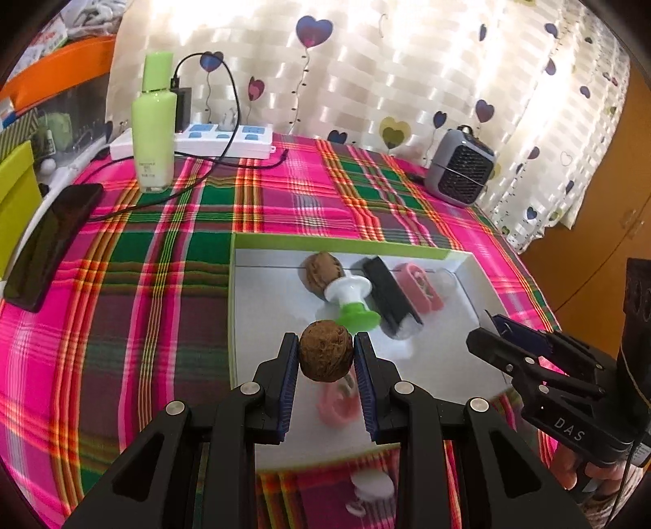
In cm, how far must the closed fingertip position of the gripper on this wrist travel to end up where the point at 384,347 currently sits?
6.8

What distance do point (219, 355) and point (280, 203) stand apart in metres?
0.171

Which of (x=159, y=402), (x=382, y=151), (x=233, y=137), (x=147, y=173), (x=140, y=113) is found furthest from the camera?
(x=382, y=151)

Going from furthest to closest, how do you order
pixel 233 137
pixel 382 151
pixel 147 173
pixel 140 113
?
pixel 382 151, pixel 233 137, pixel 147 173, pixel 140 113

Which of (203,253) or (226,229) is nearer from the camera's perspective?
(203,253)

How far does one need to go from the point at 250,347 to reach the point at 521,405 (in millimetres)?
263

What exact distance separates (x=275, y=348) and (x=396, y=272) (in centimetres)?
13.4

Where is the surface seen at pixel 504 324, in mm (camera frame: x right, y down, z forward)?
(136, 36, 152)

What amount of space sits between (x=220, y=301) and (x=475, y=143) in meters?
0.432

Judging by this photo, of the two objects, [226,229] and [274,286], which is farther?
[226,229]

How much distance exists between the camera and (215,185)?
248 mm

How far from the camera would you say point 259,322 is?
165 mm

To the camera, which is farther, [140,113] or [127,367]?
[140,113]

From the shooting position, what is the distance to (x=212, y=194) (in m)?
0.238

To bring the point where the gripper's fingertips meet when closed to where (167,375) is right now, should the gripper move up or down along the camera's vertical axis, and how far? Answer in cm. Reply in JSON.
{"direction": "down", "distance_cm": 2.6}

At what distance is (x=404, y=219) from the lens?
0.310 m

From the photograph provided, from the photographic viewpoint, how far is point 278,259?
0.190m

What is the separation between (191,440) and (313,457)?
89 mm

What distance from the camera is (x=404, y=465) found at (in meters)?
0.049

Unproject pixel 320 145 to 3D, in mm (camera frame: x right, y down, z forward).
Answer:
(-9, -232, 403)

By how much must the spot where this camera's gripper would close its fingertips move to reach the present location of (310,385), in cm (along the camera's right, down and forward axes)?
(-0.9, 3.4, 1.6)

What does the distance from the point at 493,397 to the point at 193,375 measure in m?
0.244

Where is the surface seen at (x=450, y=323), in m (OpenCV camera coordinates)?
(0.119, 0.045, 0.214)

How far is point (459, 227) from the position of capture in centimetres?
35.9

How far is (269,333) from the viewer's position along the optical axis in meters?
0.161

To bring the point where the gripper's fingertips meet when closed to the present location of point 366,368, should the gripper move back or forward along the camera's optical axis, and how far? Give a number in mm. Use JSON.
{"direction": "back", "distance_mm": 41}

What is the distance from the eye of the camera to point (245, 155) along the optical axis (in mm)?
304
